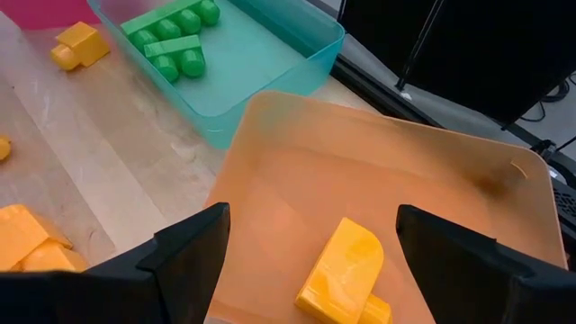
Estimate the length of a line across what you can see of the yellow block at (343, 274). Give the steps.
Actual span ≈ 3.8 cm
Edge pixels: (318, 260), (372, 290)
Apparent span = √((372 − 318)² + (290 − 260)²) = 62 px
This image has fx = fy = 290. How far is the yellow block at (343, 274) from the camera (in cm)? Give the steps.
Distance from the camera = focal length × actual span / apparent span = 290 × 3.8 / 62 = 17.8 cm
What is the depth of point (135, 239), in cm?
26.0
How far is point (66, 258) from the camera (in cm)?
22.3
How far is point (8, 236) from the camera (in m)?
0.228
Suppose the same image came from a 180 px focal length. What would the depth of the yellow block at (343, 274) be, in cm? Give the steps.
Distance from the camera = focal length × actual span / apparent span = 180 × 3.8 / 62 = 11.0 cm
